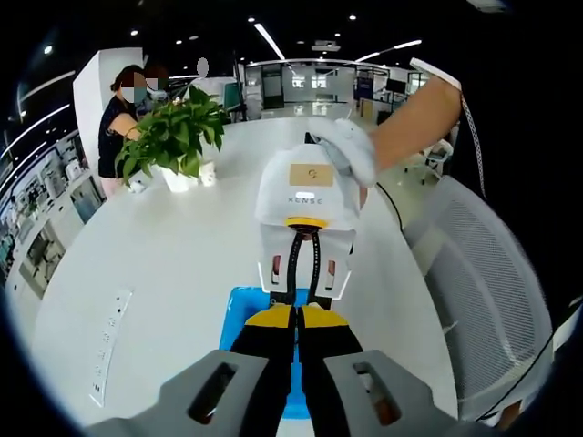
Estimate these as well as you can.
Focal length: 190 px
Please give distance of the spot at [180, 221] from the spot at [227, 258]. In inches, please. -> 8.1 inches
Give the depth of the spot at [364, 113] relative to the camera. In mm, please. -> 4221 millimetres
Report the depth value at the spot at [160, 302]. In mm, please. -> 262 millimetres
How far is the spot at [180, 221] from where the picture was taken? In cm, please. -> 44.2 centimetres
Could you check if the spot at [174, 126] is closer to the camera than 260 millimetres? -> No
